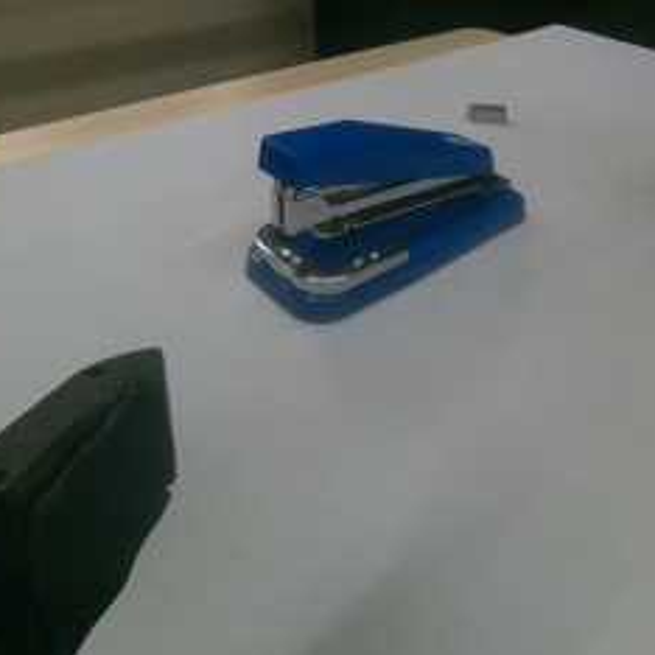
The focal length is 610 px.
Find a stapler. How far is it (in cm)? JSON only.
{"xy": [393, 200], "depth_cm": 25.4}
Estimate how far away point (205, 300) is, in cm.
24.0
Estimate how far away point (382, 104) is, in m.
0.41
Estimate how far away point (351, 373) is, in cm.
21.2
